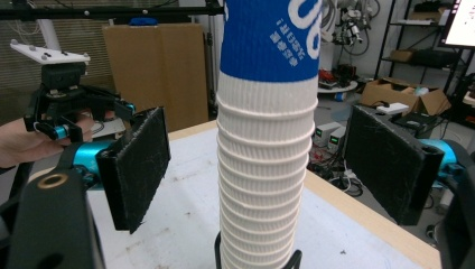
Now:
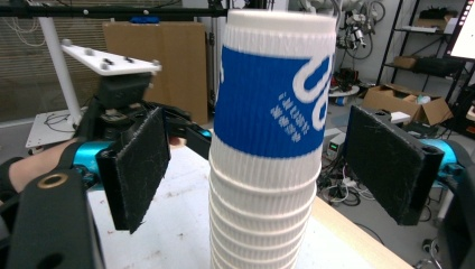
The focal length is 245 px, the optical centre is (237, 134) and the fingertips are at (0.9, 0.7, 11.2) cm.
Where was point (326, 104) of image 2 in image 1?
[318, 37]
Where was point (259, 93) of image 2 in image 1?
[259, 20]
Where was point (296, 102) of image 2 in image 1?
[292, 28]
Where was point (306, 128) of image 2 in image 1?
[302, 54]
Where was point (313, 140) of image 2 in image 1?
[308, 68]
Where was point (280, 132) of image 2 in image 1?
[279, 55]
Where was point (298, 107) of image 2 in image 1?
[294, 32]
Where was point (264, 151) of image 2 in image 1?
[266, 75]
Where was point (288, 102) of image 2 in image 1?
[285, 28]
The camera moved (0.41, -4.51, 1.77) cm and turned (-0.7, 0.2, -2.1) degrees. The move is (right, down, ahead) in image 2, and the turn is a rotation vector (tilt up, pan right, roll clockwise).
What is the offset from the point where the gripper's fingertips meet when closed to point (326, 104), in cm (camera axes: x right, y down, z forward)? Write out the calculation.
In image 1: (318, 37)
Lens distortion: small
Corrected for the turn = (318, 37) rotated by (0.7, -0.2, 2.1) degrees = (321, 37)
Parallax in y = 37 − 104 = -67 px
Pixels from centre = 37 − 134 = -97 px
Depth = (focal length × move down − pixels from centre × move ahead) / parallax = (245 × (-4.51) − (-97) × 1.77) / (-67) = (-1104.95 − (-171.69)) / (-67) = -933.26 / (-67) = 13.9 cm
Right of the camera = (x − centre x) × depth / focal length = (326 − 237) × 13.9 / 245 = 5.0 cm
Down from the camera = (y − centre y) × depth / focal length = (104 − 134) × 13.9 / 245 = -1.7 cm
Offset = (right, down, depth) − fingertips = (5.0, -1.7, 13.9) − (0.9, 0.7, 11.2) = (4.1, -2.4, 2.7) cm
Would closing now pinch that exact spot? no
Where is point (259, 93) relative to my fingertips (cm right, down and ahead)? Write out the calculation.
In image 1: (259, 20)
Lens distortion: small
Corrected for the turn = (259, 20) rotated by (0.7, -0.2, 2.1) degrees = (263, 17)
Parallax in y = 17 − 93 = -76 px
Pixels from centre = 17 − 134 = -117 px
Depth = (focal length × move down − pixels from centre × move ahead) / parallax = (245 × (-4.51) − (-117) × 1.77) / (-76) = (-1104.95 − (-207.09)) / (-76) = -897.86 / (-76) = 11.8 cm
Right of the camera = (x − centre x) × depth / focal length = (259 − 237) × 11.8 / 245 = 1.1 cm
Down from the camera = (y − centre y) × depth / focal length = (93 − 134) × 11.8 / 245 = -2.0 cm
Offset = (right, down, depth) − fingertips = (1.1, -2.0, 11.8) − (0.9, 0.7, 11.2) = (0.2, -2.7, 0.6) cm
Would closing now pinch that exact spot? no
